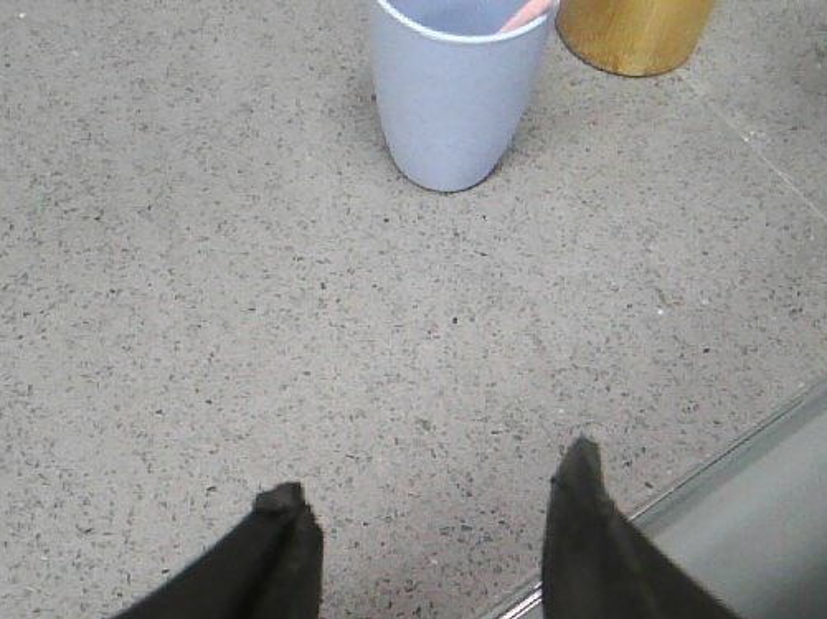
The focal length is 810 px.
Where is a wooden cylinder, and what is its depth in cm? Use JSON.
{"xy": [626, 37], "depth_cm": 42.2}
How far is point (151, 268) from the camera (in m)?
0.37
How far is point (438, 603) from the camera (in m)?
0.31
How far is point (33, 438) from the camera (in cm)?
32.7
